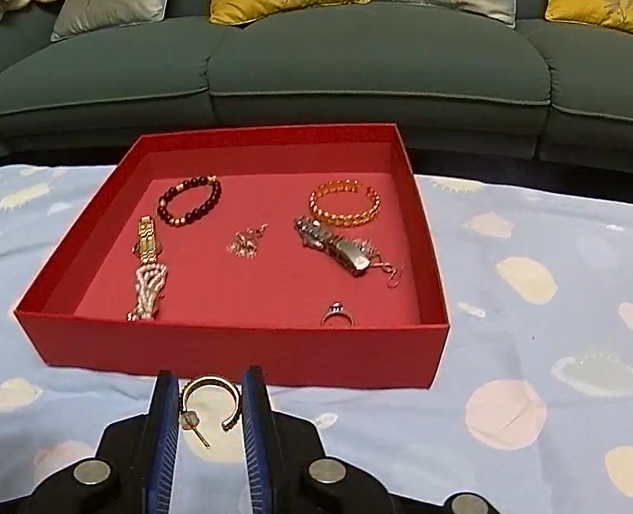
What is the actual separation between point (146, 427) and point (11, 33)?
58.49 inches

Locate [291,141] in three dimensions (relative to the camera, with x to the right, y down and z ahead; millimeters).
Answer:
(-20, -102, 409)

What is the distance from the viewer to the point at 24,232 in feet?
1.222

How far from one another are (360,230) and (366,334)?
15.1 cm

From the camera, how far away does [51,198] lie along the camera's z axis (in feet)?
1.367

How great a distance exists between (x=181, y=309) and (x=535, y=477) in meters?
0.239

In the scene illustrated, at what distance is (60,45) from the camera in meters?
1.077

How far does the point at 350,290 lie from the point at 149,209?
19.8cm

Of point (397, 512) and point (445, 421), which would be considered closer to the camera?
point (397, 512)

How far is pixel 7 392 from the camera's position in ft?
0.781

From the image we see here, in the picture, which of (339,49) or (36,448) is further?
(339,49)

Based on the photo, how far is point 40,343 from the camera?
241 millimetres

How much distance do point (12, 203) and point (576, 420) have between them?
531 millimetres

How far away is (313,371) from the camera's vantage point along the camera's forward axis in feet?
0.784

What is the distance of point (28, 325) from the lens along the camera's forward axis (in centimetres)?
23.0

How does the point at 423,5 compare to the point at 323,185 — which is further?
the point at 423,5

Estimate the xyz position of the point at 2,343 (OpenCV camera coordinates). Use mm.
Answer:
(-216, 62, 271)

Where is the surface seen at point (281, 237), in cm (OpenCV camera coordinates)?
(-2.7, -1.5, 35.7)

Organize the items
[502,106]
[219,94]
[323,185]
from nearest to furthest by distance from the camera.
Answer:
[323,185]
[502,106]
[219,94]

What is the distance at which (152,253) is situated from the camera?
335 millimetres

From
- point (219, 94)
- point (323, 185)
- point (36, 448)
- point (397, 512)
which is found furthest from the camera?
point (219, 94)

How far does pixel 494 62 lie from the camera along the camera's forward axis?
2.652 ft

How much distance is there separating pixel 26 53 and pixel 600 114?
1503 mm
